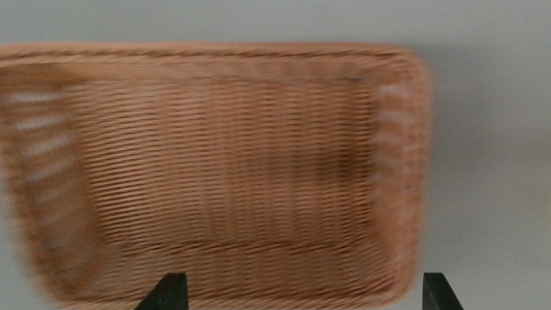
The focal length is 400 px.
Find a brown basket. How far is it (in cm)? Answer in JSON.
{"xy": [256, 169], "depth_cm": 38.9}
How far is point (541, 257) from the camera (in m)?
0.44
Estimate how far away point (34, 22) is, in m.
0.34
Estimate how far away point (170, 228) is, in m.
0.41
